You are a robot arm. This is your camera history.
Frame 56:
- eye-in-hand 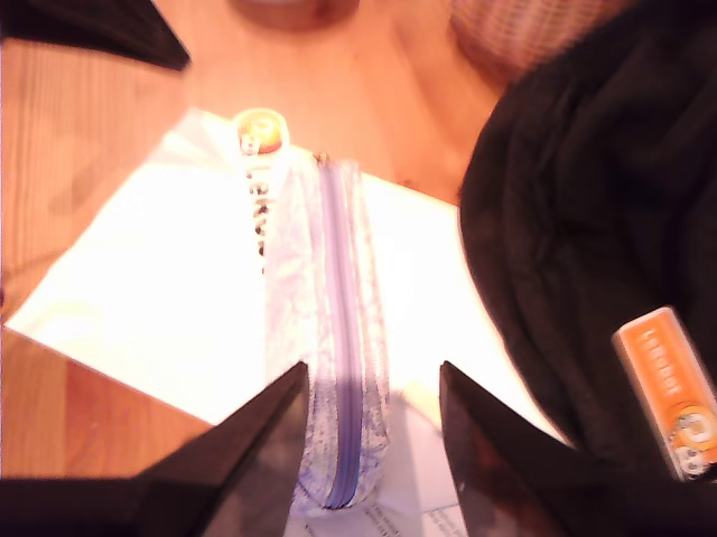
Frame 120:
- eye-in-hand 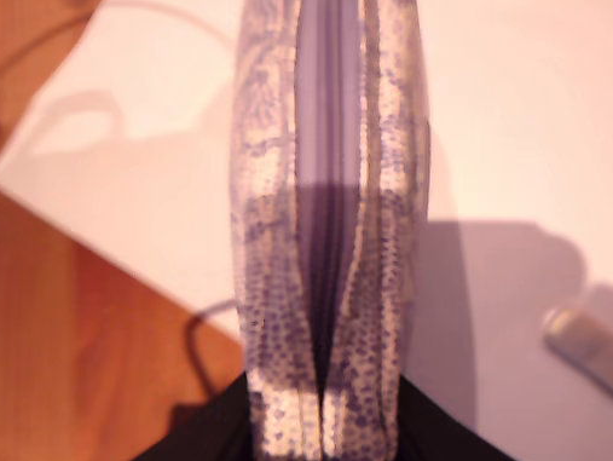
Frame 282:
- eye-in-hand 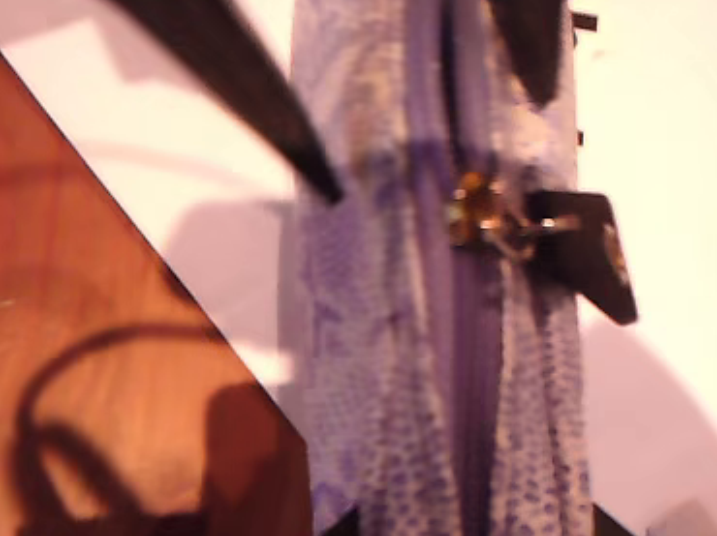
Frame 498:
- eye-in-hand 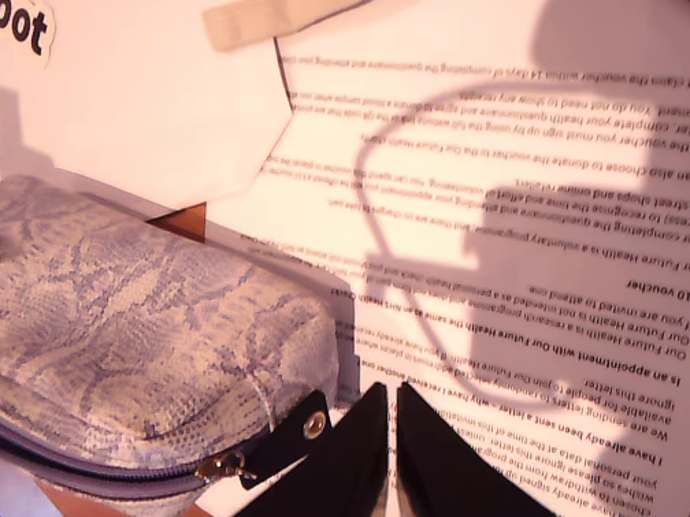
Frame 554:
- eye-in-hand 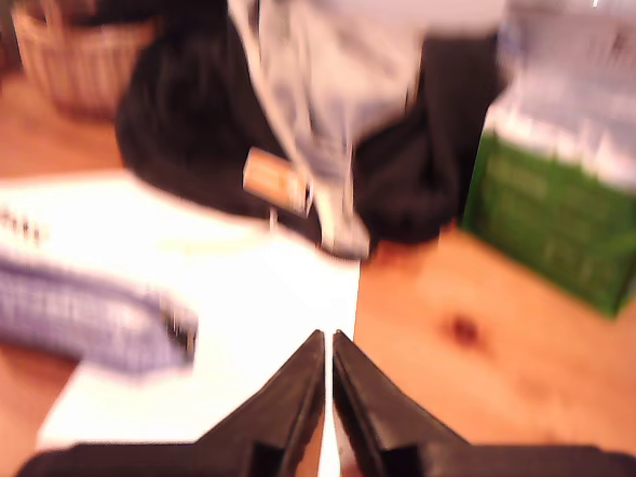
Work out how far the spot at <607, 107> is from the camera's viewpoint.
41.0 cm

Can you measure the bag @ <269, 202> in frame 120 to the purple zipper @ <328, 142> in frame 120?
1.7 cm

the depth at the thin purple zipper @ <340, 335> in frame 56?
22.8 cm

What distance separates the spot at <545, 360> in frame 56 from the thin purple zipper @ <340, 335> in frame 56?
13.9 cm

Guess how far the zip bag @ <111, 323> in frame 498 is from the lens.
21.5 cm

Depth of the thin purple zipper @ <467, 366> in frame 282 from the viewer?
10.3 cm

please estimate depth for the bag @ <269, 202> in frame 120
9.2 cm

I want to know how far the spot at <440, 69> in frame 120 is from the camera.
22.5 cm

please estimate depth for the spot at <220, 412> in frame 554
35.6 cm

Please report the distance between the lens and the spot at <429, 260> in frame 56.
35.4 cm

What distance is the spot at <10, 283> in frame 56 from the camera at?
32.9 cm

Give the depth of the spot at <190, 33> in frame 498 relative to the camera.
26.2 cm

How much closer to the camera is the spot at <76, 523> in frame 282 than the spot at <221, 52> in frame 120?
3.7 cm

